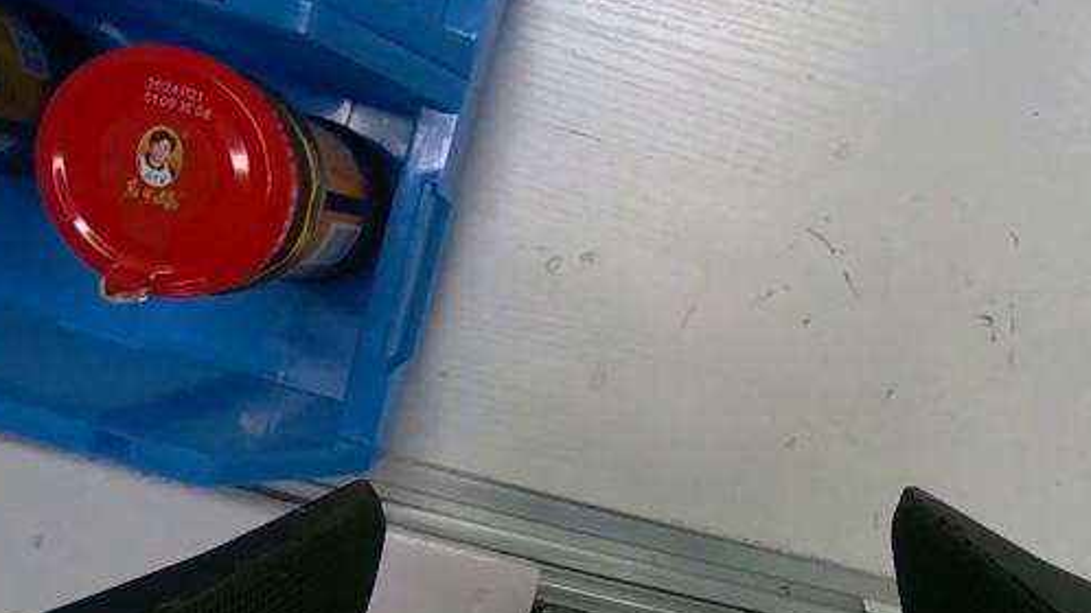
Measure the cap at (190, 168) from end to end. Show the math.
True span ≈ 6.5 cm
Opposite edges: (38, 174), (297, 165)
Apparent span = √((297 - 38)² + (174 - 165)²) = 259 px
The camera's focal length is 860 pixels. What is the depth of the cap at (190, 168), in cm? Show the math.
Distance = focal length · true span / apparent span = 860 · 6.5 / 259 = 21.6 cm
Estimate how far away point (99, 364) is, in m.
0.320
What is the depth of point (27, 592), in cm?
37.4
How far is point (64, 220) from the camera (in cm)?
22.3
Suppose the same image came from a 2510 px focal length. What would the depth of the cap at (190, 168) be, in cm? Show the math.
Distance = focal length · true span / apparent span = 2510 · 6.5 / 259 = 63.0 cm
